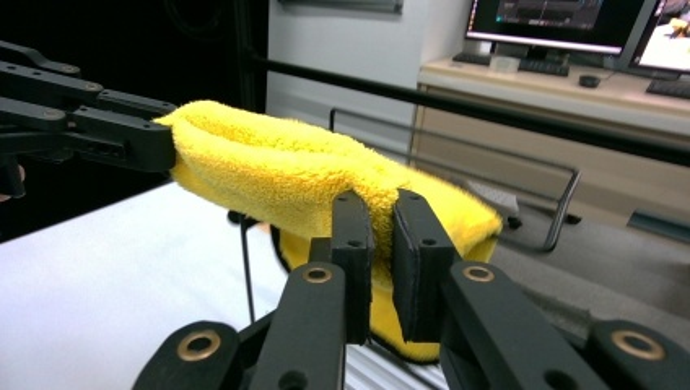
Camera distance of the surface at (x=508, y=73) in cm? No need to be exact. Spell it out.
One hundred thirty-two centimetres
is the surface at (x=178, y=241) closer than 100 centimetres to the camera
Yes
Which is nearer to us in this shot, the surface at (x=336, y=59) or the surface at (x=383, y=264)?
The surface at (x=383, y=264)
